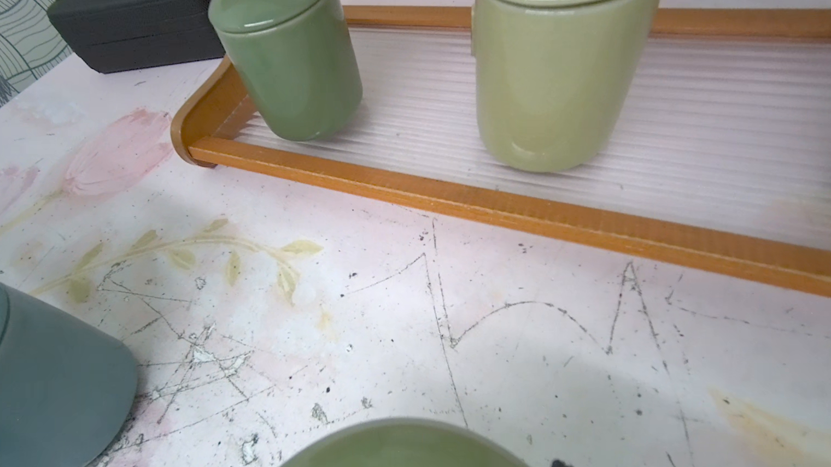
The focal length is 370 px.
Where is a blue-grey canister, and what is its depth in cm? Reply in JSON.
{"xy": [9, 385], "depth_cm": 14.8}
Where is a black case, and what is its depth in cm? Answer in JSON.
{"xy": [129, 17], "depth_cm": 35.3}
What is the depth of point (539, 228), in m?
0.185
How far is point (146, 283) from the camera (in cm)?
24.9
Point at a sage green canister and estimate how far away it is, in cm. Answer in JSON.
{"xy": [275, 12], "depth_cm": 19.4}
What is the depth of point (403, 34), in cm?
32.0
